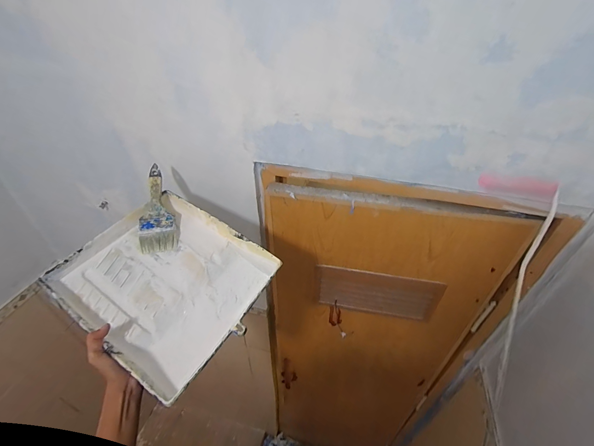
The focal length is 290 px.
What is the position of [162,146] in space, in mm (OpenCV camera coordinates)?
(-334, -190, 715)

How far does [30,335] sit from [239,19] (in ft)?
4.580

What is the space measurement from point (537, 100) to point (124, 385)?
31.28 inches

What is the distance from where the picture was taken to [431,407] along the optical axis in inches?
48.73

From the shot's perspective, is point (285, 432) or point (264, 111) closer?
point (264, 111)

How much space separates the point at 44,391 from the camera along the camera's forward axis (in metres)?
1.222

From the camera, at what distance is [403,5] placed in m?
0.440

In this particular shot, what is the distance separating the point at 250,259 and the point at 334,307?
49.0 cm

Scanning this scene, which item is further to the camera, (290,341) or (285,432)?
(285,432)

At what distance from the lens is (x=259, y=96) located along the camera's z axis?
58.8 centimetres

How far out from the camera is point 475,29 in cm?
42.9

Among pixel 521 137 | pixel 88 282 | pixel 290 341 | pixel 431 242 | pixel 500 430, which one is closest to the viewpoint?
pixel 521 137

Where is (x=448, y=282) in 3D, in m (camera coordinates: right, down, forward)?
(0.410, 0.160, 0.778)

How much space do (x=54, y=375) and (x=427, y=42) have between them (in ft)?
5.807

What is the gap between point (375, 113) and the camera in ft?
1.786

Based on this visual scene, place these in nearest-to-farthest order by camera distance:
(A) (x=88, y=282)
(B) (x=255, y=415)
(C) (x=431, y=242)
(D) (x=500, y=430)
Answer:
(A) (x=88, y=282) → (C) (x=431, y=242) → (D) (x=500, y=430) → (B) (x=255, y=415)

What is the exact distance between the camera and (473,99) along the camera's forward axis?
486mm

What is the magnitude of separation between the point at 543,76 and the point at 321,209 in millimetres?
456

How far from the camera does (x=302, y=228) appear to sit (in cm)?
76.2

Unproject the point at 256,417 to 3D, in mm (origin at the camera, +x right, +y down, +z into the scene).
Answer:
(-283, 1376, 2038)

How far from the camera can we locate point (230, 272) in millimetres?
613

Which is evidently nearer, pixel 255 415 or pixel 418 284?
pixel 418 284

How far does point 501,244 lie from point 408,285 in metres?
0.252
